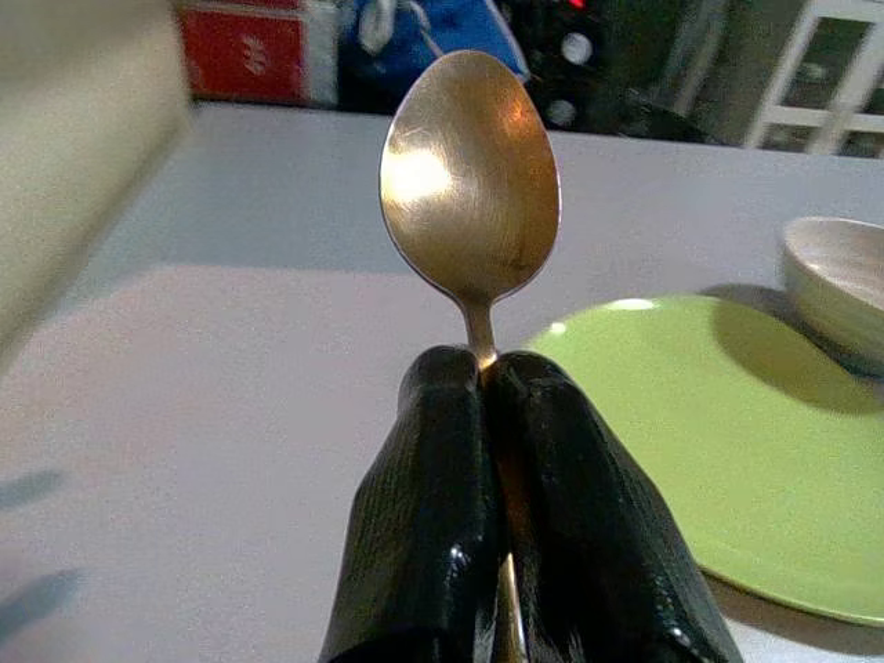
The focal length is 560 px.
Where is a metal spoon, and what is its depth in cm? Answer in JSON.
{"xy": [473, 178], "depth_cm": 12.1}
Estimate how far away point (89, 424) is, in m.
0.259
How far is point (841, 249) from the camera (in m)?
0.392
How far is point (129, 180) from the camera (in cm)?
52.9
